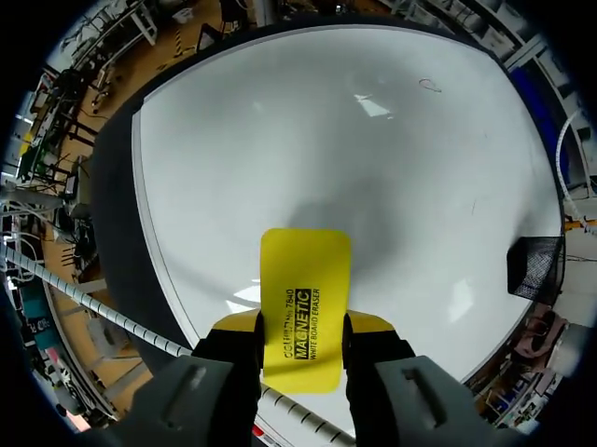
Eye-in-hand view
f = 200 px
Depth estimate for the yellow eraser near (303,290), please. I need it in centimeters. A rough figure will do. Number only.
9
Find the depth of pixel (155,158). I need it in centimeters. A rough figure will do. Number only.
16
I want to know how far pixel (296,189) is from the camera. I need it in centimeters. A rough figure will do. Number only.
16
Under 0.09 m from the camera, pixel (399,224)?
no
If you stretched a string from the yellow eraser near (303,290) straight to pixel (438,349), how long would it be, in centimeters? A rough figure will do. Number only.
21
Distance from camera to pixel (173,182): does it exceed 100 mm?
yes
